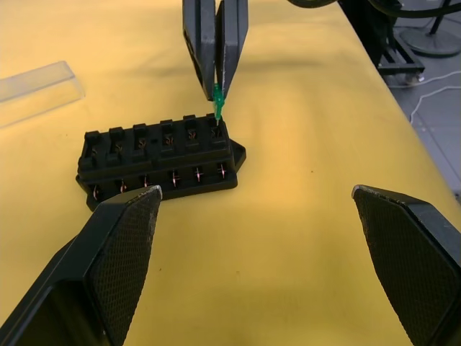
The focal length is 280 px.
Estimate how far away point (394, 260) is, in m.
0.077
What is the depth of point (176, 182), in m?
0.165
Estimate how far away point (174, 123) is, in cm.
17.7
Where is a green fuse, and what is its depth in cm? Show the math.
Position in the image: (218, 102)
Opposite edges: (218, 86), (218, 120)
Apparent size = 120 − 86 = 34 px
Actual size ≈ 1.9 cm
Depth = focal length × actual size / apparent size = 280 × 1.9 / 34 = 15.6 cm
